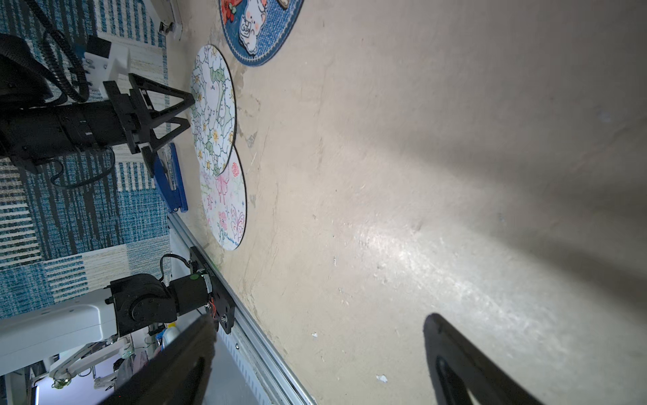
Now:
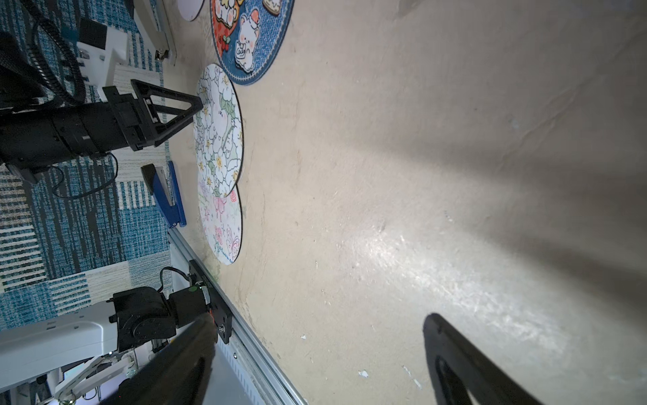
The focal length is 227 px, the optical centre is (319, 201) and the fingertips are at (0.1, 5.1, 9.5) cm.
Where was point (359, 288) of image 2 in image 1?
[383, 289]
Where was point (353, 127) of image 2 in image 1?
[390, 114]
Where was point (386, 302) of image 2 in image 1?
[416, 307]
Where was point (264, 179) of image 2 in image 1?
[278, 167]
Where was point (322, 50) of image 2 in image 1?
[357, 25]
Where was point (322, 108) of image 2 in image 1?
[353, 91]
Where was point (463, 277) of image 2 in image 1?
[514, 287]
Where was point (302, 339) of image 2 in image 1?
[313, 337]
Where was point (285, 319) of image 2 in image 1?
[294, 315]
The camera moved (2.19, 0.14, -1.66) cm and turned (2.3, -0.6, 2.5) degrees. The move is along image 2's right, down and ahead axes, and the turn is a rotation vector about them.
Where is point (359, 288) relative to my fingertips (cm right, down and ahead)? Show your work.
Match in image 1: (383, 289)
Lens distortion: small
Without the rotation = (383, 289) rotated by (-2.3, 0.6, -2.5) degrees = (391, 297)
Disparity in x = 391 - 359 = 32 px
Pixels from centre = 391 - 319 = 72 px
Depth = (focal length · move right - pixels from centre · move ahead) / disparity = (227 · 2.19 - 72 · (-1.66)) / 32 = (497.13 - (-119.52)) / 32 = 616.65 / 32 = 19.3 cm
Right of the camera ≈ 3.4 cm
Down from the camera ≈ 6.9 cm
Offset = (right, down, depth) - fingertips = (3.4, 6.9, 19.3) - (0.1, 5.1, 9.5) = (3.3, 1.8, 9.8) cm
If I closed now, would that point be between the fingertips? no
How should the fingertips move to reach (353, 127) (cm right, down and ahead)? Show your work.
Match in image 1: (390, 114)
Lens distortion: small
Without the rotation = (390, 114) rotated by (-2.3, 0.6, -2.5) degrees = (388, 121)
Disparity in x = 388 - 353 = 35 px
Pixels from centre = 388 - 319 = 69 px
Depth = (focal length · move right - pixels from centre · move ahead) / disparity = (227 · 2.19 - 69 · (-1.66)) / 35 = (497.13 - (-114.54)) / 35 = 611.67 / 35 = 17.5 cm
Right of the camera ≈ 2.6 cm
Down from the camera ≈ -5.3 cm
Offset = (right, down, depth) - fingertips = (2.6, -5.3, 17.5) - (0.1, 5.1, 9.5) = (2.5, -10.4, 8.0) cm
If I closed now, would that point be between the fingertips? no
